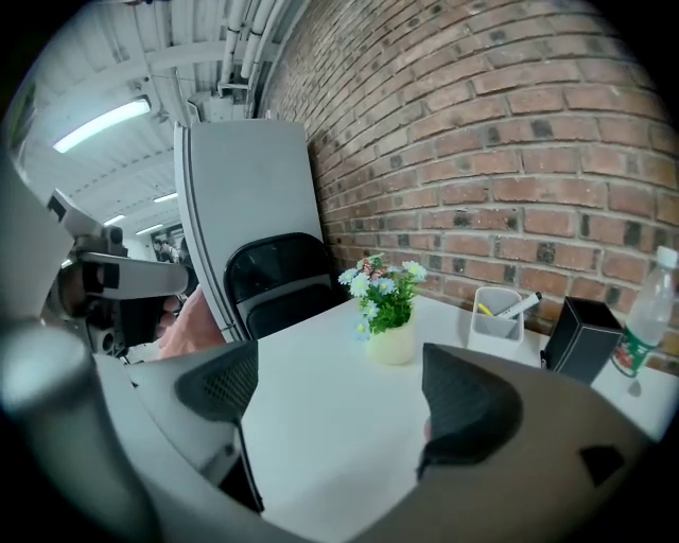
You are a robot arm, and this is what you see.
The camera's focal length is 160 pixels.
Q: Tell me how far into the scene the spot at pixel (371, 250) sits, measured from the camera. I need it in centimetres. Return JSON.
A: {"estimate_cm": 59.5}
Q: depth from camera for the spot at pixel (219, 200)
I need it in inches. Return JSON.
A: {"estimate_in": 18.7}
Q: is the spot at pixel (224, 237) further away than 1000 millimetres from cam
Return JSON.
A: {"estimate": false}
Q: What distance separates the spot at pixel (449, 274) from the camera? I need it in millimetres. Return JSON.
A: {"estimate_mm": 373}
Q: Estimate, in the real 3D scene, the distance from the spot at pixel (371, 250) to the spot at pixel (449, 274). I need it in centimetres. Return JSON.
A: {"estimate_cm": 28.9}
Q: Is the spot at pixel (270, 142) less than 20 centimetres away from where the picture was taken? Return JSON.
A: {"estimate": false}
